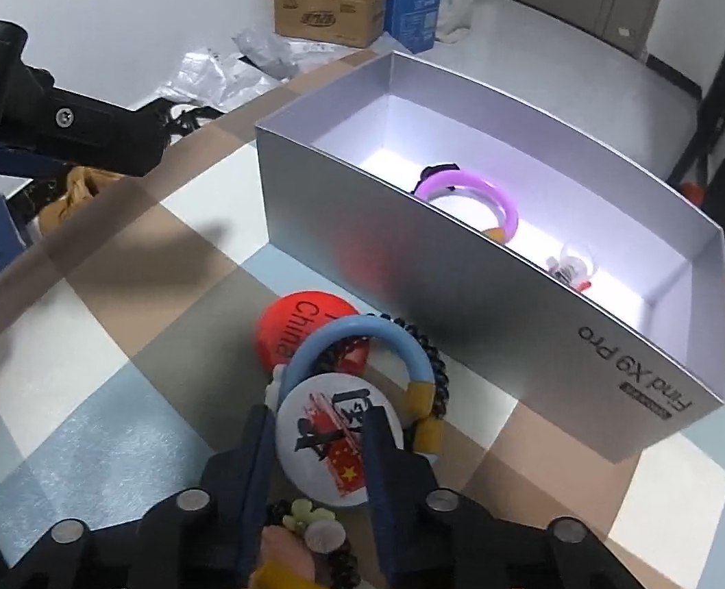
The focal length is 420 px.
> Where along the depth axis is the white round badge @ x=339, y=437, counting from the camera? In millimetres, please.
118 mm.
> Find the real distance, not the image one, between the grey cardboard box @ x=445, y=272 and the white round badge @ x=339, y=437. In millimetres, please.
61 mm.
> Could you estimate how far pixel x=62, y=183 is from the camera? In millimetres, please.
751 mm.
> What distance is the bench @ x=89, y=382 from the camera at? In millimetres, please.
141 mm.
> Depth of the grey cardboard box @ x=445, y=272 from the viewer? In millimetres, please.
134 mm.
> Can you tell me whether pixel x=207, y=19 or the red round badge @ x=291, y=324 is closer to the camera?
The red round badge @ x=291, y=324.
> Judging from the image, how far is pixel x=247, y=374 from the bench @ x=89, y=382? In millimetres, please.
67 mm.
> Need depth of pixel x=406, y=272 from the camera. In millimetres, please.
146 mm.
